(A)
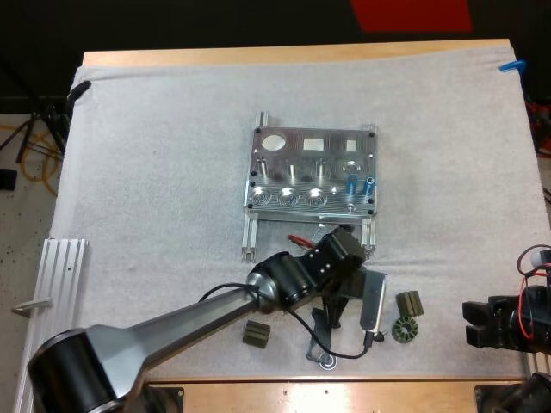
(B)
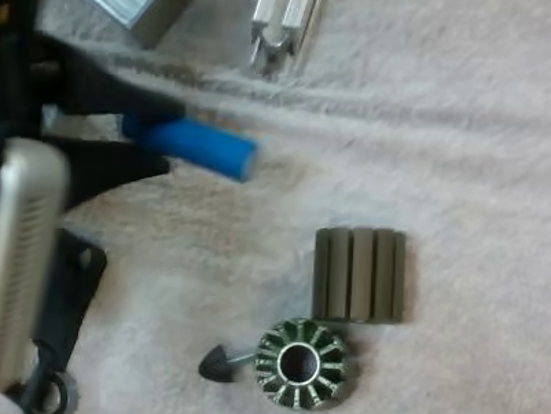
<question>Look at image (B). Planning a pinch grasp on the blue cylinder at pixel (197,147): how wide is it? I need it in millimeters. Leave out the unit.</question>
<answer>17</answer>
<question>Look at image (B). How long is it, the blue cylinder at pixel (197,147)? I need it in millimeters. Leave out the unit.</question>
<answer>62</answer>
